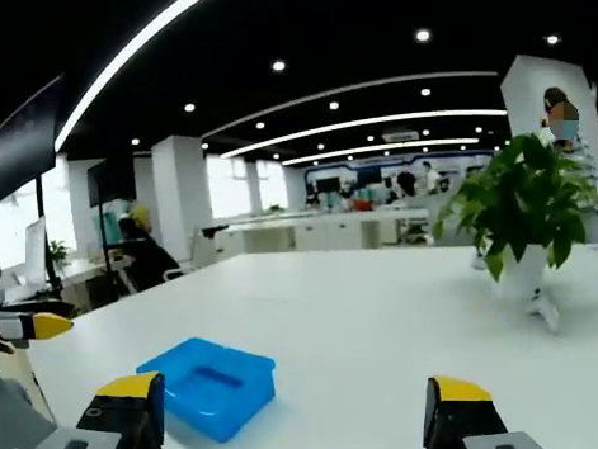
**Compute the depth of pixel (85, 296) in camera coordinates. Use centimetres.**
208.0 cm

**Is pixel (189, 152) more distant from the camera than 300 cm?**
Yes

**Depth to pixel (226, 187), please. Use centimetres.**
545.0 cm

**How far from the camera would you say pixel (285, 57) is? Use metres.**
2.722 m

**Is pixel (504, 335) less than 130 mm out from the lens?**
No

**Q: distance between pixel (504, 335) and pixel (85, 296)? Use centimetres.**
316.2 cm

